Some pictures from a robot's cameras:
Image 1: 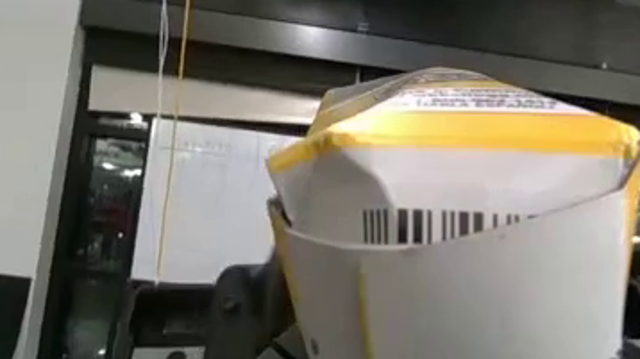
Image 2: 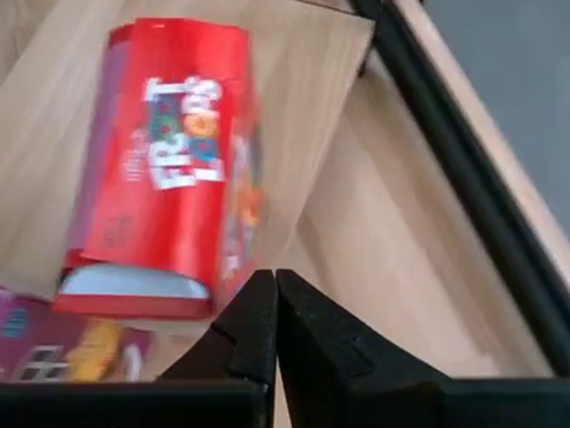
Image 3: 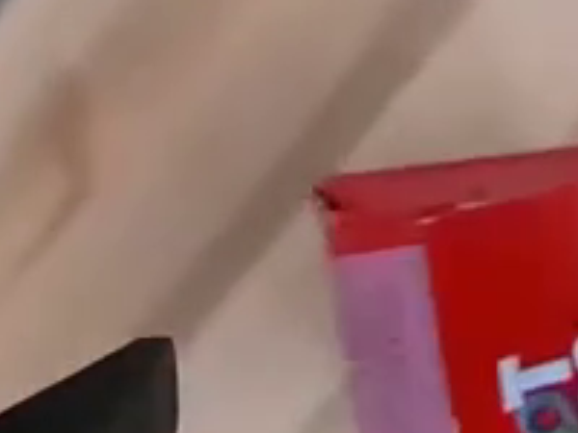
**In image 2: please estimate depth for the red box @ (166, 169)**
about 0.10 m

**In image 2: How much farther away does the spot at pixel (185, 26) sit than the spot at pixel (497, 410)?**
about 0.07 m

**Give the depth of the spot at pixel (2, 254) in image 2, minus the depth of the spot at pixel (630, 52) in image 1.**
-2.79 m

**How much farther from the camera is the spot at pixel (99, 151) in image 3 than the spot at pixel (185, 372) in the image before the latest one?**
0.19 m

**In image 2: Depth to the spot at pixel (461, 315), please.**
about 0.25 m

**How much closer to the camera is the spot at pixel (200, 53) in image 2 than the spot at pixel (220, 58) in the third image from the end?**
2.94 m

